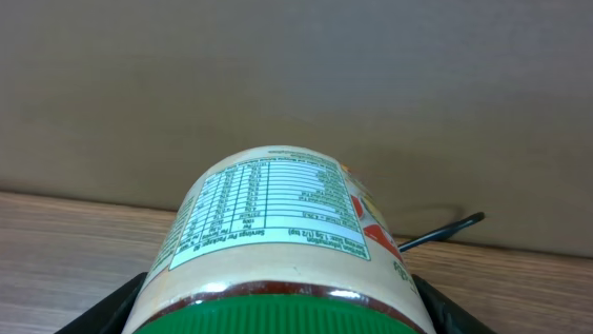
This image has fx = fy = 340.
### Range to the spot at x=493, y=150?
Approx. 193 mm

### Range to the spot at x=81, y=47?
Approx. 177 mm

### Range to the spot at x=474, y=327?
Approx. 66 mm

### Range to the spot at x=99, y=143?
Approx. 249 mm

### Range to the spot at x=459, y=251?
Approx. 284 mm

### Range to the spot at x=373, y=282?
Approx. 65 mm

